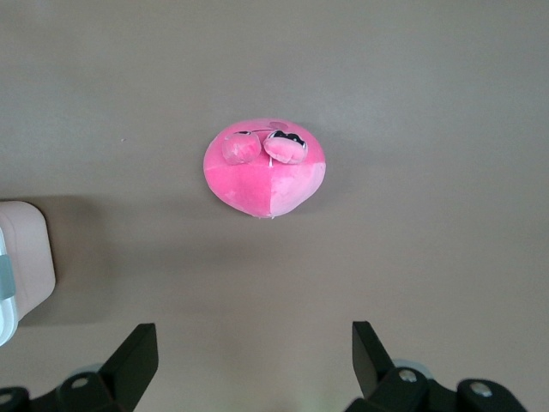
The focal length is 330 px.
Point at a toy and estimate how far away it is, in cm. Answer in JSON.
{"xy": [267, 177], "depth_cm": 46.2}
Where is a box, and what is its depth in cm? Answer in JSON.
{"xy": [26, 257], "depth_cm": 53.6}
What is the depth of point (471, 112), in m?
0.571
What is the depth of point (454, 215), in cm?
60.3
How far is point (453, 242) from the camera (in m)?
0.611
